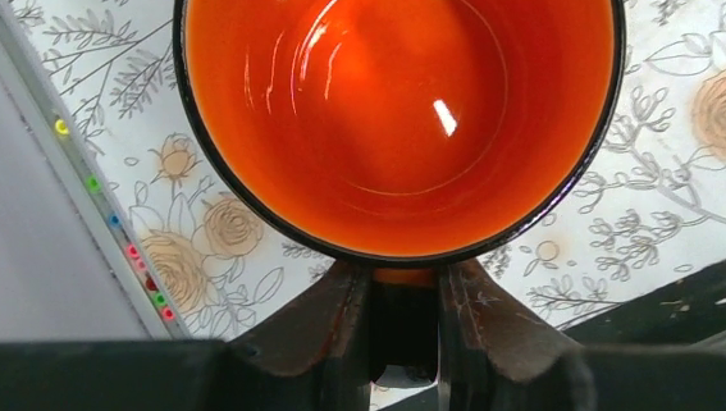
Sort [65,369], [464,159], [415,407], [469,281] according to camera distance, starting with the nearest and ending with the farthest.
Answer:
1. [65,369]
2. [469,281]
3. [464,159]
4. [415,407]

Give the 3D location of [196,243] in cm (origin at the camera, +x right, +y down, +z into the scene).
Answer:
(-7.4, 1.7, 25.8)

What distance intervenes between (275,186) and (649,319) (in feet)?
0.621

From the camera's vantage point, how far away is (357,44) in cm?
15.0

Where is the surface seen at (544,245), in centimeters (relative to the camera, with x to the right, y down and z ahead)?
(7.9, 1.7, 23.2)

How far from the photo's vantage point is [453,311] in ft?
0.295

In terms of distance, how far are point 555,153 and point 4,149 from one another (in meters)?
0.266

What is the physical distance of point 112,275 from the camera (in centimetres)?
28.5

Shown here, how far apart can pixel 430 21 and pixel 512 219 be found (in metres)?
0.066

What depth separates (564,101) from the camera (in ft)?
0.388

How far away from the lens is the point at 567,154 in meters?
0.109

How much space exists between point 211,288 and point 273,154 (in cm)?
14.3

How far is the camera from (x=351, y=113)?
0.153m

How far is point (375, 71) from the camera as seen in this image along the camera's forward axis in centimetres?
15.1

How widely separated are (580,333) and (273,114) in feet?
0.561

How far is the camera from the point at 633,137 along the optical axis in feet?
0.714

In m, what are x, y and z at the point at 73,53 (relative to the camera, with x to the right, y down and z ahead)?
(-0.126, -0.067, 0.251)

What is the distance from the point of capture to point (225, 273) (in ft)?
0.849

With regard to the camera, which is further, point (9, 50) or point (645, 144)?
point (9, 50)

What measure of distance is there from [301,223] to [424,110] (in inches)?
2.19

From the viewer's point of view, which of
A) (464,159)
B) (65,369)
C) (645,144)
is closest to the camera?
(65,369)

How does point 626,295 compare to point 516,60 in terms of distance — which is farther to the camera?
point 626,295

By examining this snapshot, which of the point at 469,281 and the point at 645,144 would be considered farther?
the point at 645,144
